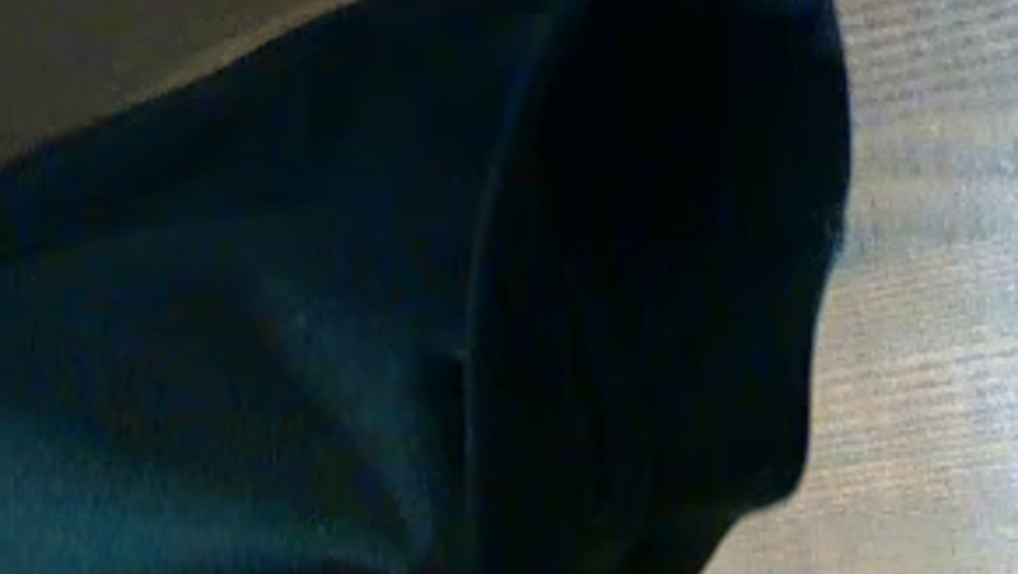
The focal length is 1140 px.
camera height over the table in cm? 17.8 cm
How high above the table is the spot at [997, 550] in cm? 0.0 cm
